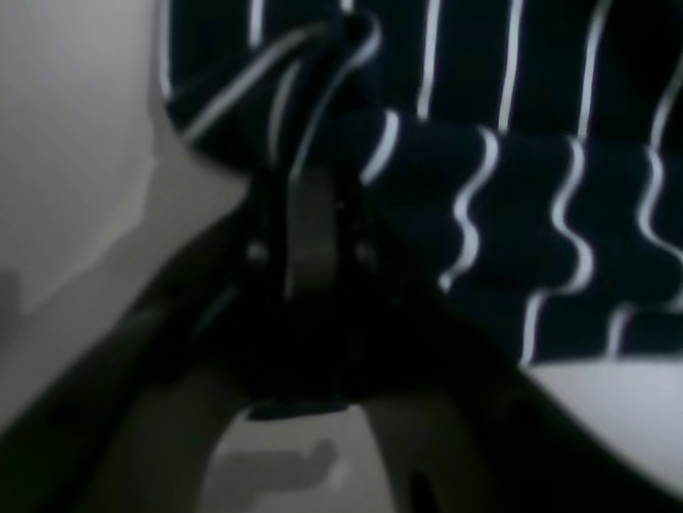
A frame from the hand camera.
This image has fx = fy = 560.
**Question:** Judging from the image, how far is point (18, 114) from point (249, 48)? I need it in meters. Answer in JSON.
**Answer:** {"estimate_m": 0.064}

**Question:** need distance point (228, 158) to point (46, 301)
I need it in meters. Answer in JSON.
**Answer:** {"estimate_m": 0.065}

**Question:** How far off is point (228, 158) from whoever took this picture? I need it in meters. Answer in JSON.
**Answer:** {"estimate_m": 0.145}

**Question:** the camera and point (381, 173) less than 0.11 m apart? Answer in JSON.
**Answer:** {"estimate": false}

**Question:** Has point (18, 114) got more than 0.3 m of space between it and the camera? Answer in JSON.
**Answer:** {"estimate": false}

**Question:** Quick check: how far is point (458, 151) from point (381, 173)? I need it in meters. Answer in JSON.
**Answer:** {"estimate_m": 0.024}

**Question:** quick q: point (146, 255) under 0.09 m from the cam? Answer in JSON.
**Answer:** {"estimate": false}

